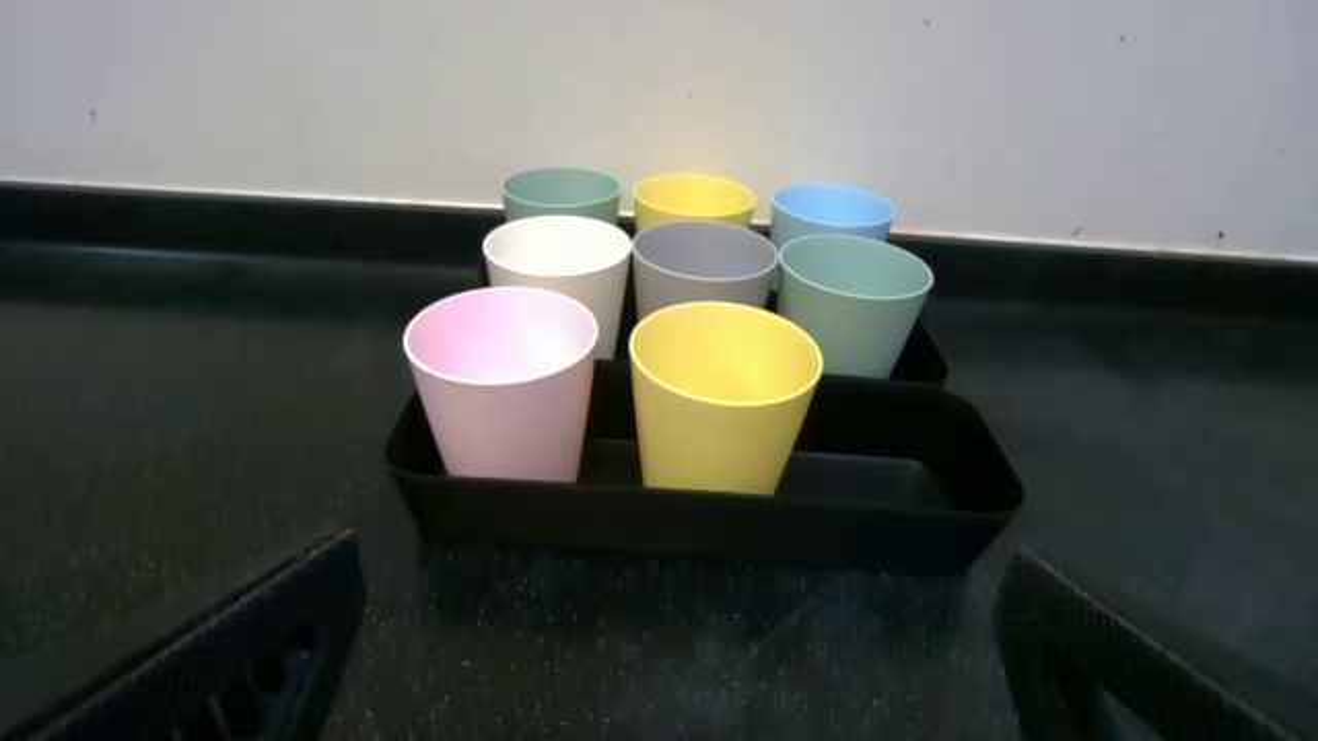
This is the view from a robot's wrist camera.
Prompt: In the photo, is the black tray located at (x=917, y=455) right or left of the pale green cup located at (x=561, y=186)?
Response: right

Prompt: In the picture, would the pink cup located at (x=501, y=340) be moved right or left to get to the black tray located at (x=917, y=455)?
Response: right

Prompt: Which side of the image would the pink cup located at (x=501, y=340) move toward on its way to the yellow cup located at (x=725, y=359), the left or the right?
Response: right

